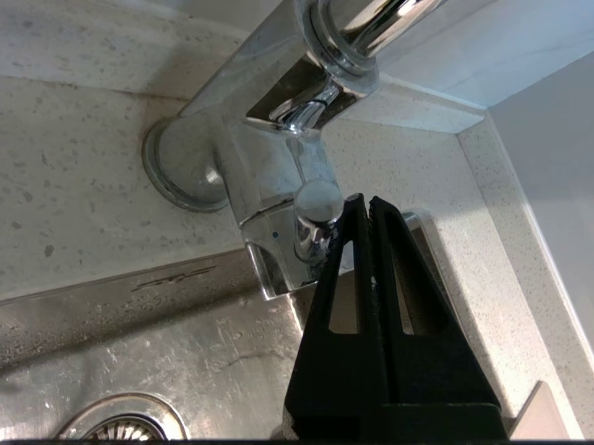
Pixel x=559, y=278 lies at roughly forty-seven centimetres from the camera.
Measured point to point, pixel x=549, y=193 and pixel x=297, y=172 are forty-three centimetres apart.
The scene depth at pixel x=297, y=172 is eighteen centimetres.
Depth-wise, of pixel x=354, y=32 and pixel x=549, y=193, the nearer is pixel x=354, y=32.
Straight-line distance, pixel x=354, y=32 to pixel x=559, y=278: forty-six centimetres.
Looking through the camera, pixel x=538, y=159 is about forty-eight centimetres away.
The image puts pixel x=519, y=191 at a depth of forty-nine centimetres.
